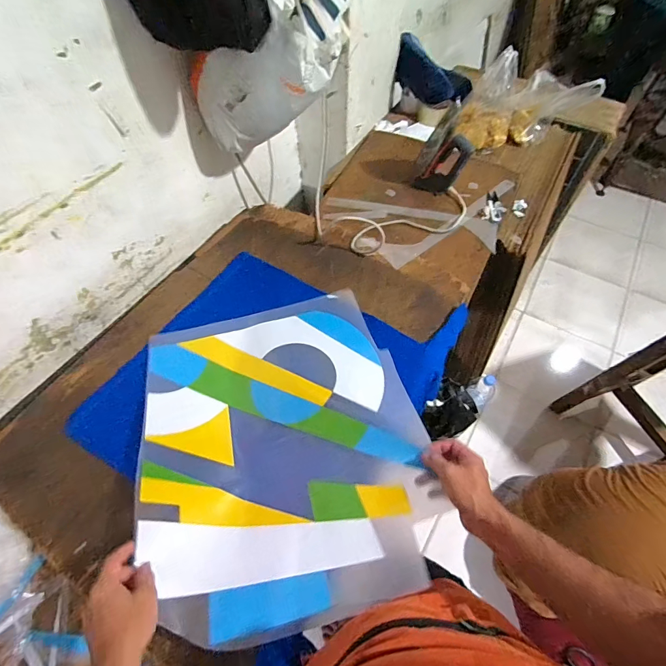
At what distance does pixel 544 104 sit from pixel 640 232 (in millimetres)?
1466

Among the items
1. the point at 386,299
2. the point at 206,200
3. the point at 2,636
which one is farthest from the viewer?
the point at 206,200

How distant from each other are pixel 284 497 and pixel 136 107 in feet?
2.452

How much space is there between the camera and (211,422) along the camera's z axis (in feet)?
2.194

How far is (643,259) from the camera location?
2.062 m

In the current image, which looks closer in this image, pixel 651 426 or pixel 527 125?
pixel 527 125

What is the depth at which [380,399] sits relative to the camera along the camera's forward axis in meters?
0.645

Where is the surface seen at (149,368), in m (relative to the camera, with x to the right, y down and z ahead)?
(-0.355, 0.069, 0.728)

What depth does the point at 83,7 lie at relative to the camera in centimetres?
56.5

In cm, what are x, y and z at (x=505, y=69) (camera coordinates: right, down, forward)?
(46.3, -70.6, 100.9)

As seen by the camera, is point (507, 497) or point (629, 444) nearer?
point (507, 497)

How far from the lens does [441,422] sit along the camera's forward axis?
1.078 m

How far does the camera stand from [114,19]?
0.606 metres

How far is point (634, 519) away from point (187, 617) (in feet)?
3.286

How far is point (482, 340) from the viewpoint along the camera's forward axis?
1281 mm

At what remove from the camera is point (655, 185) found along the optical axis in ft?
6.996

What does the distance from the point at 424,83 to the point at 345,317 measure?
878 millimetres

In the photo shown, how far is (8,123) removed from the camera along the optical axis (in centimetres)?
55.4

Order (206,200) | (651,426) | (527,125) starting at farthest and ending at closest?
(651,426)
(527,125)
(206,200)

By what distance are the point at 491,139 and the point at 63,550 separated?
53.58 inches

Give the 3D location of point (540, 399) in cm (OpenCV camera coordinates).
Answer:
(86.8, 27.6, 157.2)

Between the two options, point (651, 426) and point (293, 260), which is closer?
point (293, 260)

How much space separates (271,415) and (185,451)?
0.151 meters
